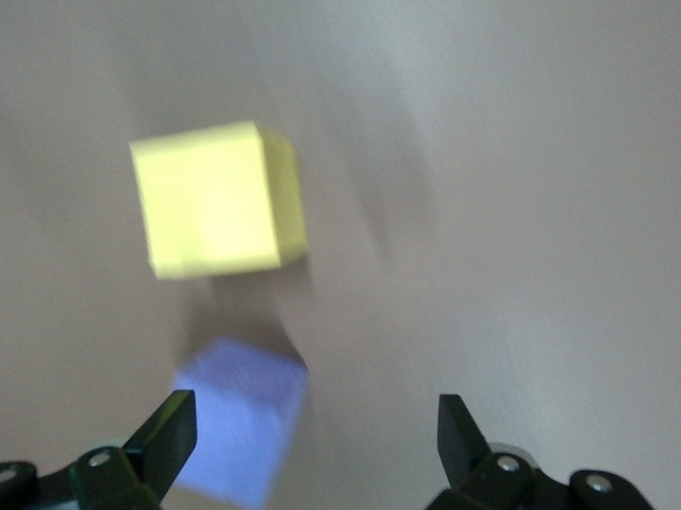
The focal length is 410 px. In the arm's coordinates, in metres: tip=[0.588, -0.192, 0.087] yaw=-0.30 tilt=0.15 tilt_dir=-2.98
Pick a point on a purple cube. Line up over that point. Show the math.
Purple cube: pixel (249, 388)
Where the gripper would land: (346, 337)
Error right in the picture ≈ -0.051 m
Error up in the picture ≈ -0.020 m
Picture right, in the arm's axes = (cos(yaw), sin(yaw)) = (cos(-0.30), sin(-0.30)) = (0.955, -0.296)
Picture up, in the arm's axes = (-sin(yaw), cos(yaw)) = (0.296, 0.955)
Move = error right * picture right + error up * picture up = -0.051 * (0.955, -0.296) + (-0.020) * (0.296, 0.955) = (-0.055, -0.004) m
New position = tip + move = (0.588, -0.192) + (-0.055, -0.004) = (0.533, -0.196) m
Length of the move = sqrt((-0.055)^2 + (-0.004)^2) = 0.055 m
Lined up to begin with (within 0.02 m)? 0.055 >= 0.02, so no
